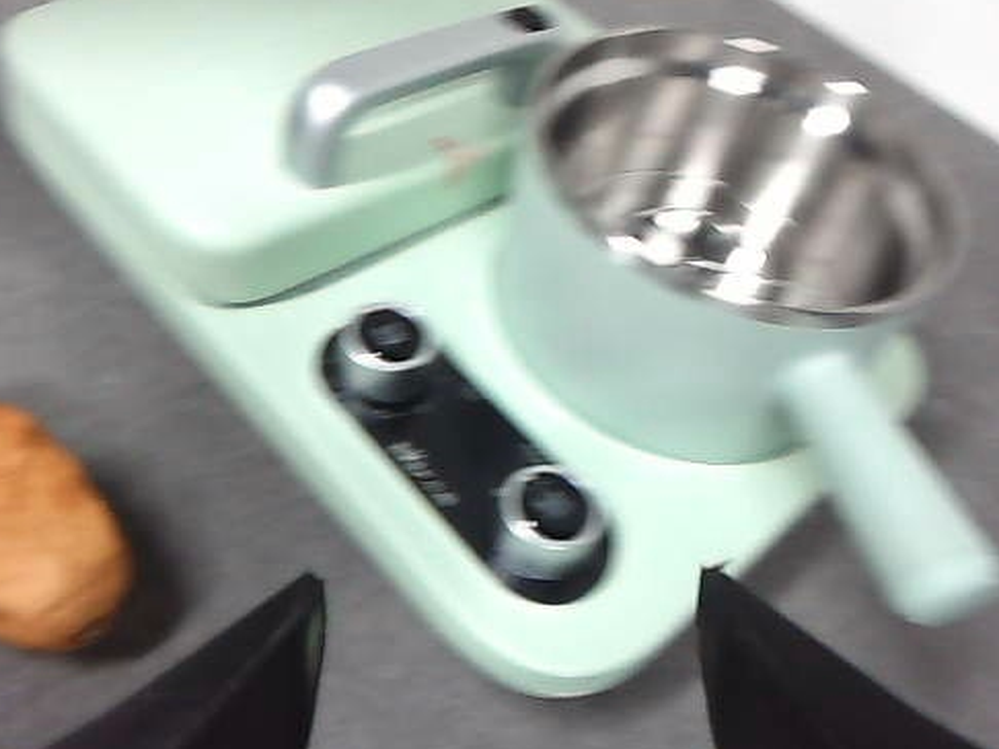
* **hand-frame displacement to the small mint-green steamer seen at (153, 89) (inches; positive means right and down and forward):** [-5.5, -1.8, 10.9]
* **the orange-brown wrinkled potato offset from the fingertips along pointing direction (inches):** 6.0
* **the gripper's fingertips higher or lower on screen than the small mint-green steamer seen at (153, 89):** lower
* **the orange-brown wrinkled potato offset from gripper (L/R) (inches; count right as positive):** -6.2
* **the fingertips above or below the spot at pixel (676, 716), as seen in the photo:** above
